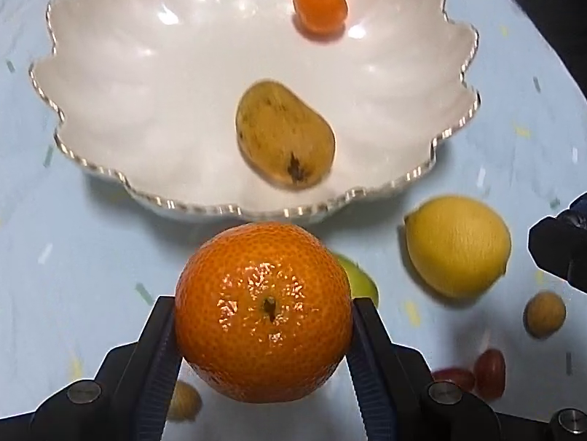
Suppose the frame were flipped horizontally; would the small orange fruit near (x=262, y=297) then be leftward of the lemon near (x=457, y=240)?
no
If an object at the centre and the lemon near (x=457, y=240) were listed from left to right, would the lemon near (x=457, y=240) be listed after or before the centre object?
after
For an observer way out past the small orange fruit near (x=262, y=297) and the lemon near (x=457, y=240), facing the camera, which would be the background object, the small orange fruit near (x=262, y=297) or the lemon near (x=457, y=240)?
the small orange fruit
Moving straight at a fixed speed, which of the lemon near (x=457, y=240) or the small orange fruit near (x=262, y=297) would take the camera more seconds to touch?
the lemon
